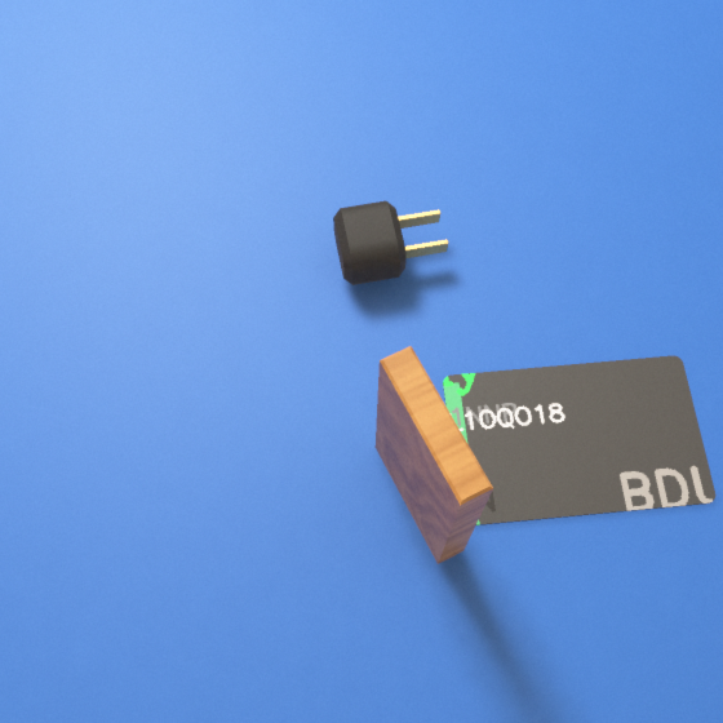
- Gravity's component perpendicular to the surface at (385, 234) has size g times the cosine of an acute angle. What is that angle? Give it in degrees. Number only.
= 1
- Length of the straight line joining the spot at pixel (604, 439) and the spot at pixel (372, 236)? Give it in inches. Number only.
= 4.2
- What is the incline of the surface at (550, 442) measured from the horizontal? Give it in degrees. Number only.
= 0
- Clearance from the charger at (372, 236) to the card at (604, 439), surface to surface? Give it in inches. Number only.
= 1.6
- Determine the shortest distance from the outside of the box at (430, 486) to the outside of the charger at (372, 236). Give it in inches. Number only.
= 2.3
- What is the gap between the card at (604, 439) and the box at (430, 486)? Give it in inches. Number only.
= 0.2
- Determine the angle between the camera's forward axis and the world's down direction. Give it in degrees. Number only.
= 23
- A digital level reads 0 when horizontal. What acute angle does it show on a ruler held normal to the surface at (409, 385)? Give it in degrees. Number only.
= 90
